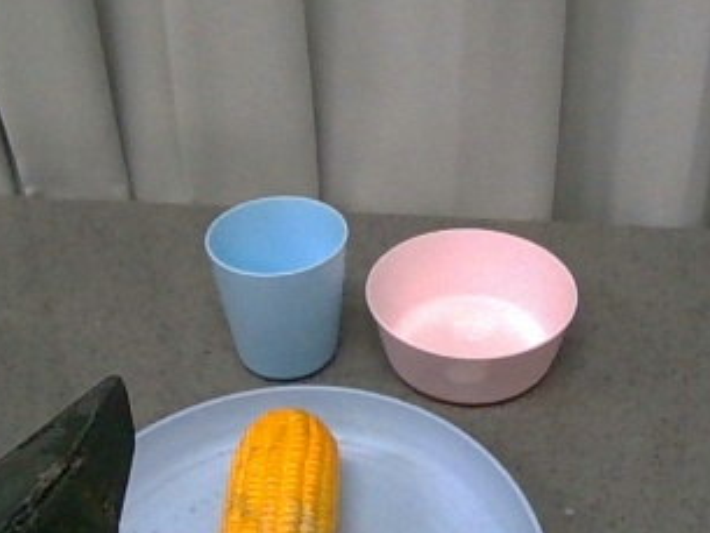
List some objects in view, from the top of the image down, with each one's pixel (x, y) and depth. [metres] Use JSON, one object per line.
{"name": "blue cup", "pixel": [278, 261], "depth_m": 0.540}
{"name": "pink bowl", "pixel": [462, 315], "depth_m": 0.565}

